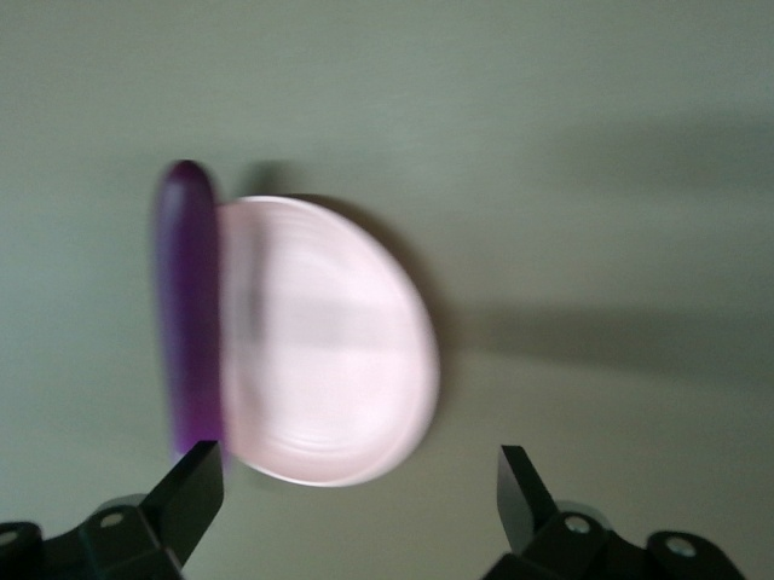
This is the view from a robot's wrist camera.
The long glossy purple eggplant at 186,220 won't move. To reach it, does the pink plate at 331,353 go up or down in the image? up
Which lateral direction decreases the gripper's distance from the pink plate at 331,353? left
What horizontal direction, left or right, takes the pink plate at 331,353 to the long glossy purple eggplant at 186,220 in this picture? left
